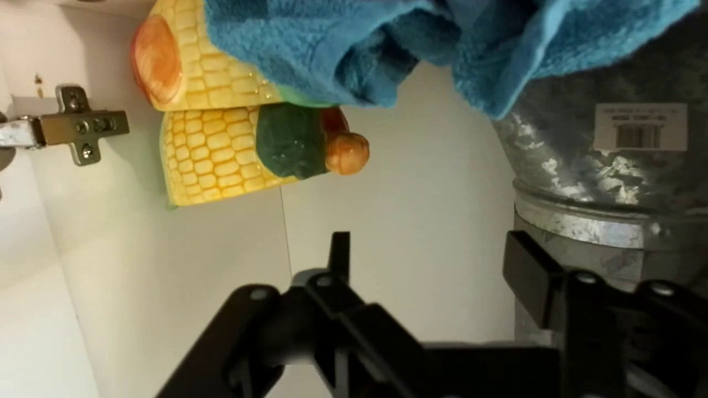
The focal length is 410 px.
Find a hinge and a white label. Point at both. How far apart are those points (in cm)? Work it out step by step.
Hinge: at (77, 126), depth ≈ 24.3 cm
White label: at (635, 126), depth ≈ 26.1 cm
Difference in the image plane ≈ 34.6 cm
Depth difference = 26.1 - 24.3 = 1.8 cm
Straight-line distance = √(difference in the image plane² + depth difference²) = √(34.6² + 1.8²) = 34.6 cm
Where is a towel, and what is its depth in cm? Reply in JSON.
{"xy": [426, 29], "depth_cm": 15.1}
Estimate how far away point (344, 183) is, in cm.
48.4
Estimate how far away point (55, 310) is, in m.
0.243
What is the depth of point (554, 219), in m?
0.293
